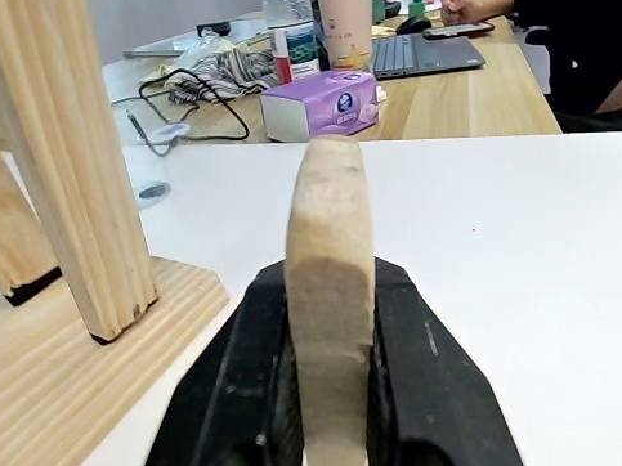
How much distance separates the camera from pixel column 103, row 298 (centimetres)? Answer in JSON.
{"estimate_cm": 19.9}
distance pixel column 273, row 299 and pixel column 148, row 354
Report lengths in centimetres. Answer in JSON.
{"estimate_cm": 17.4}
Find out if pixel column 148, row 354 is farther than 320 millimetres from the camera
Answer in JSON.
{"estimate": false}
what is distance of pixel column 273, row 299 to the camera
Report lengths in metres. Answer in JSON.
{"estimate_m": 0.072}
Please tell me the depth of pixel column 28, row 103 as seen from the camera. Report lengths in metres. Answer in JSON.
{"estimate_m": 0.152}
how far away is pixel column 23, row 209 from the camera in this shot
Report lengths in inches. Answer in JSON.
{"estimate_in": 10.1}
